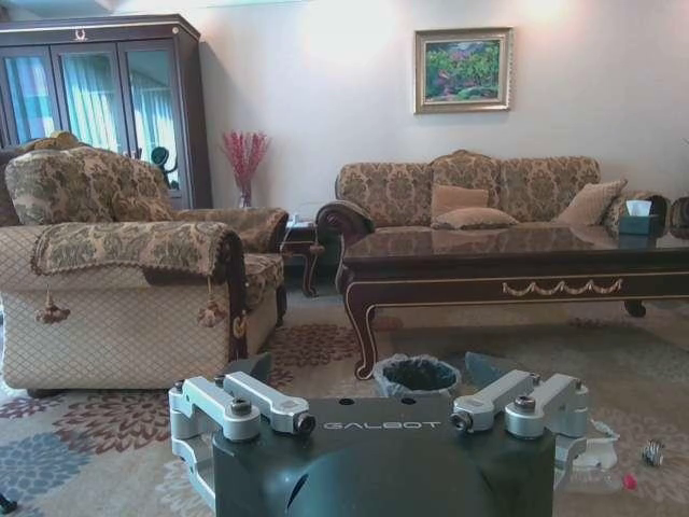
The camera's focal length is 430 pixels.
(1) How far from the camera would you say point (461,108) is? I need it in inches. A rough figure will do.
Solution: The depth is 141in.
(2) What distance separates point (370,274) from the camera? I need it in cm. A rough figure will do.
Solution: The camera is 166cm from point (370,274).
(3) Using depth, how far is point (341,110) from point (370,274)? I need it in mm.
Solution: My estimate is 2412mm.
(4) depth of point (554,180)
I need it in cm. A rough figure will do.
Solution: The depth is 333cm.
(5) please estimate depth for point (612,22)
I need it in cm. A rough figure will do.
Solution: The camera is 342cm from point (612,22).
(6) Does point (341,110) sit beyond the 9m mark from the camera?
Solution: No
